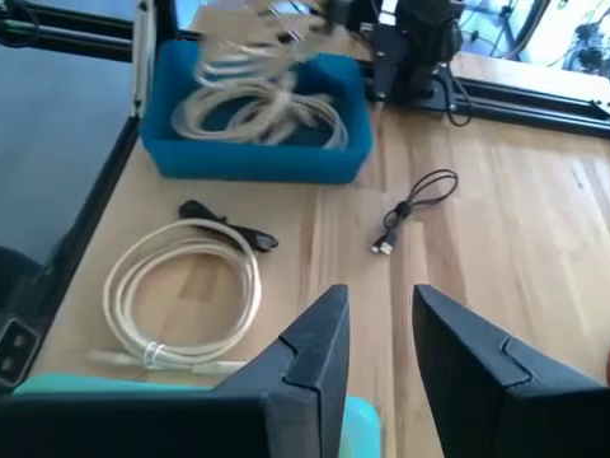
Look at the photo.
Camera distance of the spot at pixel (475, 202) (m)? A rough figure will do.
0.52 metres

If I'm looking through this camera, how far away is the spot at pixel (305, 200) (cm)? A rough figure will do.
49 centimetres

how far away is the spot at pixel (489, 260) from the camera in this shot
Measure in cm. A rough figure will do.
47 centimetres

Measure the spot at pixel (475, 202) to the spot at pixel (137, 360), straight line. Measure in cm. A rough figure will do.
42 centimetres

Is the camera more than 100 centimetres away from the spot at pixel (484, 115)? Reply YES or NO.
NO

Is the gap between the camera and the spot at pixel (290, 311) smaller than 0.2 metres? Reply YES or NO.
NO

